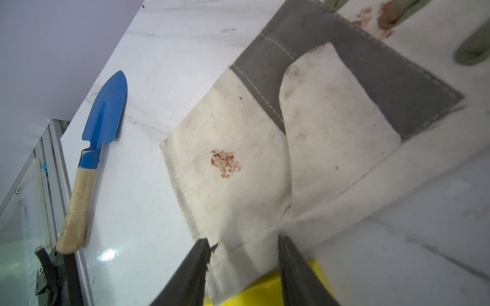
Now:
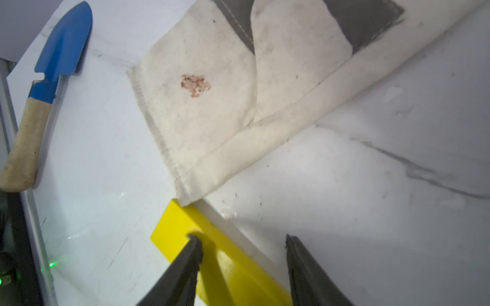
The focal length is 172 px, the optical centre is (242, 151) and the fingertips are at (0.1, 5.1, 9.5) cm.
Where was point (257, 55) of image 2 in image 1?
[289, 139]
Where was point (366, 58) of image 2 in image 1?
[419, 149]
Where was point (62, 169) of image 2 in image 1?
[107, 232]
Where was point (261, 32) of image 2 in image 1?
[292, 116]
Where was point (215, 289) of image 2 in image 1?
out of view
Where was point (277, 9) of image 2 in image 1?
[308, 92]
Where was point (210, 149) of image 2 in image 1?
[243, 240]
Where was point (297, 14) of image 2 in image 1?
[331, 98]
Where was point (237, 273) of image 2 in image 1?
out of view
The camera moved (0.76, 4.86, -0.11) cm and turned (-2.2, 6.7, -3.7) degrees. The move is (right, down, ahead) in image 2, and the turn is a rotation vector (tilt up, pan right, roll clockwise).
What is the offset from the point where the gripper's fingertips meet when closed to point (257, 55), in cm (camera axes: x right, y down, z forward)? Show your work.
In image 1: (289, 139)
Lens distortion: small
Corrected for the turn = (289, 139) rotated by (2.2, -6.7, 3.7) degrees = (269, 135)
Parallax in y = 135 - 55 = 80 px
Pixels from centre = 135 - 151 = -16 px
Depth = (focal length * move down - pixels from centre * move ahead) / parallax = (172 * 4.86 - (-16) * (-0.11)) / 80 = (835.92 - 1.76) / 80 = 834.16 / 80 = 10.4 cm
Right of the camera: about 0.9 cm
Down from the camera: about -5.4 cm
Offset = (right, down, depth) - fingertips = (0.9, -5.4, 10.4) - (0.1, 5.1, 9.5) = (0.8, -10.5, 0.9) cm
Between the fingers? no
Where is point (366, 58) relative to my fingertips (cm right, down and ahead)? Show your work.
In image 1: (419, 149)
Lens distortion: small
Corrected for the turn = (419, 149) rotated by (2.2, -6.7, 3.7) degrees = (382, 153)
Parallax in y = 153 - 58 = 95 px
Pixels from centre = 153 - 151 = 2 px
Depth = (focal length * move down - pixels from centre * move ahead) / parallax = (172 * 4.86 - 2 * (-0.11)) / 95 = (835.92 - (-0.22)) / 95 = 836.14 / 95 = 8.8 cm
Right of the camera: about 6.4 cm
Down from the camera: about -4.4 cm
Offset = (right, down, depth) - fingertips = (6.4, -4.4, 8.8) - (0.1, 5.1, 9.5) = (6.3, -9.5, -0.7) cm
Between the fingers? no
